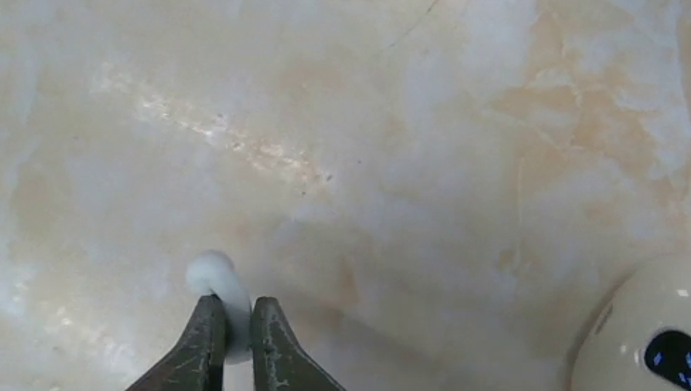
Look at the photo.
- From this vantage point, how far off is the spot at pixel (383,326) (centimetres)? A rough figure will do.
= 18
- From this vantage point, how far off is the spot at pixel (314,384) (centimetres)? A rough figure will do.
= 9
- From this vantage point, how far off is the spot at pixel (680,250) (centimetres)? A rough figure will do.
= 18
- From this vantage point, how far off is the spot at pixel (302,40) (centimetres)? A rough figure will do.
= 18
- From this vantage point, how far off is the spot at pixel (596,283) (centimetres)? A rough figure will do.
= 18
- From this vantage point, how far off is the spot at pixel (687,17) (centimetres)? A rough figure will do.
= 18
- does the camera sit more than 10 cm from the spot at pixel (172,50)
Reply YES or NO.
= YES
